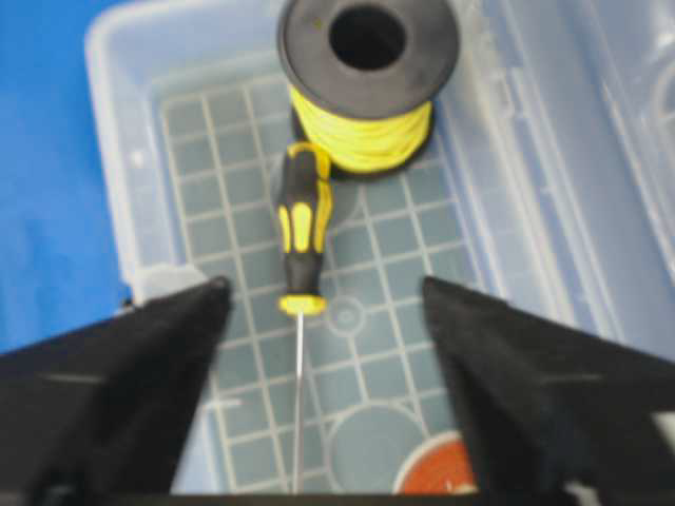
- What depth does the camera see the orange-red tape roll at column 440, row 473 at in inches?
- 13.4 inches.
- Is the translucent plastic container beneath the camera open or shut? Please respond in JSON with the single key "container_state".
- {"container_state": "open"}
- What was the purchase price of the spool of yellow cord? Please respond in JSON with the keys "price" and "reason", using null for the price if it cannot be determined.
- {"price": null, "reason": "The purchase price cannot be determined from the photo."}
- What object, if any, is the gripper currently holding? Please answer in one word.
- Nothing
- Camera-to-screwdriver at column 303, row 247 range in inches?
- 13.3 inches.
